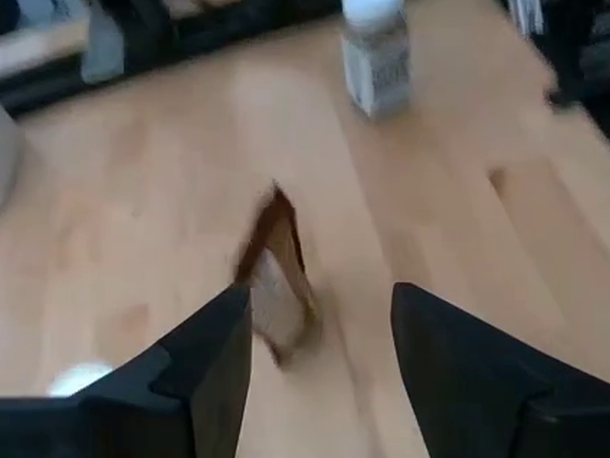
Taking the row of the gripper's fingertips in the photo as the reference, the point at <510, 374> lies below it.
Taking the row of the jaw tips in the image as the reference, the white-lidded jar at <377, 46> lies above it.
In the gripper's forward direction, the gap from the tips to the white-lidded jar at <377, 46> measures 11.3 in.
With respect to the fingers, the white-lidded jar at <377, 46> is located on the right.
